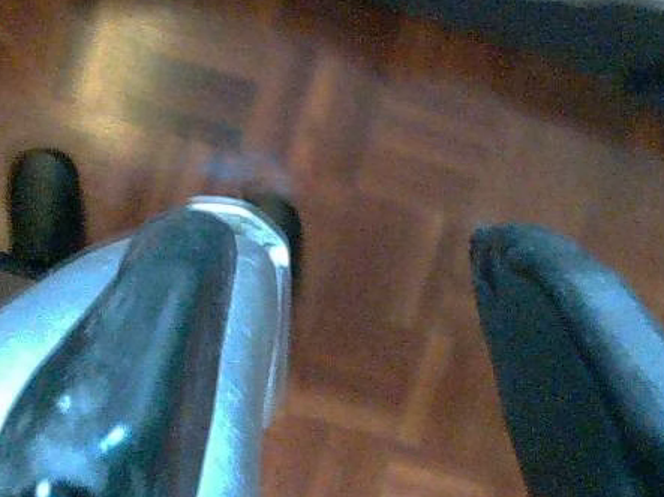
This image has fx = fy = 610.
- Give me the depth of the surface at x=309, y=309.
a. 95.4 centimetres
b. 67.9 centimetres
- b.
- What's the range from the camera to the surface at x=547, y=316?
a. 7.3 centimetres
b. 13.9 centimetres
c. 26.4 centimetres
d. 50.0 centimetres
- a.
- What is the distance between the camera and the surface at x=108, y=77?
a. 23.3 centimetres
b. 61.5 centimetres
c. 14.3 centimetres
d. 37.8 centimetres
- b.
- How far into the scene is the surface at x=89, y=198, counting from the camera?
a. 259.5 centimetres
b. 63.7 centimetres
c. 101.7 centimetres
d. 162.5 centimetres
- b.
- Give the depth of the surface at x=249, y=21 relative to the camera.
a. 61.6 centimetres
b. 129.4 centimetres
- a.
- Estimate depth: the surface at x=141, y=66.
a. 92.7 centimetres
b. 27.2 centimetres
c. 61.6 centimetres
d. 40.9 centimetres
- c.
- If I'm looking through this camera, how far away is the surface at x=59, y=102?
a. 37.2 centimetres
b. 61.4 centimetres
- b.
